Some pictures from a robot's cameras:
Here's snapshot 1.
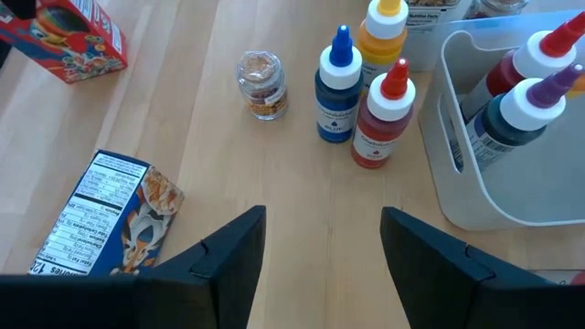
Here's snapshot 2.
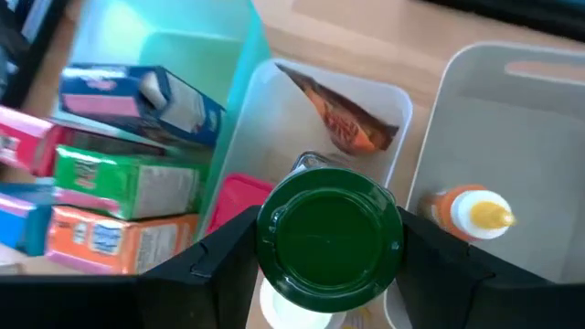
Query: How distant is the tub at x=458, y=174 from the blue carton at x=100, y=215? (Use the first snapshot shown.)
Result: Around 0.234 m
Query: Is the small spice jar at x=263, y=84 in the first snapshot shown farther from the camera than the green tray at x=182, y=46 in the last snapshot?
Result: No
